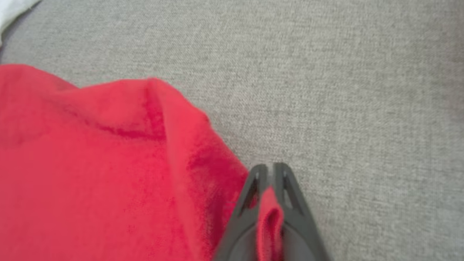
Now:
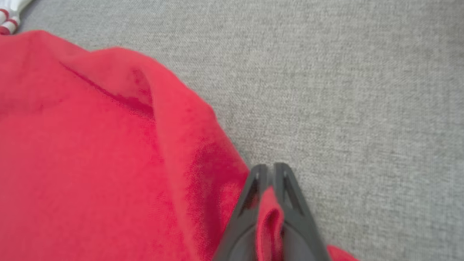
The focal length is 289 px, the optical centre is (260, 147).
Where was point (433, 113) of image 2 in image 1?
[415, 159]
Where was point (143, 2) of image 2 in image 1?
[128, 27]
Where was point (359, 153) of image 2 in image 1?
[341, 198]
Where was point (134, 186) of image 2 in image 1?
[114, 229]
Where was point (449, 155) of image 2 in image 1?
[430, 203]
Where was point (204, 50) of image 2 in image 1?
[188, 83]
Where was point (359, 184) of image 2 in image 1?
[341, 232]
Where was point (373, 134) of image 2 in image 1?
[355, 179]
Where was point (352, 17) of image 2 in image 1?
[336, 53]
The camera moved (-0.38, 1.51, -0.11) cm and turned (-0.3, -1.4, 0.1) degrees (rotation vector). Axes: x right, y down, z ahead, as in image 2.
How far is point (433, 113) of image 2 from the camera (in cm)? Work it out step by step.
In image 1: (415, 159)
Lens distortion: small
Corrected for the turn = (415, 159) rotated by (0.3, 1.4, -0.1) degrees = (424, 157)
Shift in y = 157 - 113 = 44 px
Pixels from centre = 157 - 147 = 10 px
Depth = (focal length × move down - pixels from centre × move ahead) / shift = (289 × 1.51 - 10 × (-0.11)) / 44 = (436.39 - (-1.1)) / 44 = 437.49 / 44 = 9.9 cm
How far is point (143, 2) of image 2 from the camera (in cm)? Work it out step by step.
In image 1: (128, 27)
Lens distortion: small
Corrected for the turn = (128, 27) rotated by (0.3, 1.4, -0.1) degrees = (136, 27)
Shift in y = 27 - 2 = 25 px
Pixels from centre = 27 - 147 = -120 px
Depth = (focal length × move down - pixels from centre × move ahead) / shift = (289 × 1.51 - (-120) × (-0.11)) / 25 = (436.39 - 13.2) / 25 = 423.19 / 25 = 16.9 cm
